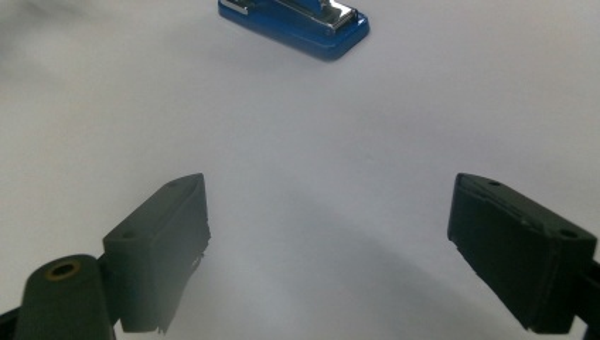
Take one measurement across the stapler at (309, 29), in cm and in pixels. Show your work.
Real size ≈ 9.3 cm
Opposite edges: (249, 29), (368, 29)
Size in pixels = 368 − 249 = 119 px
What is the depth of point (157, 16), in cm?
28.2
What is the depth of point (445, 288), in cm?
12.7
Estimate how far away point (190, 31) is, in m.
0.259
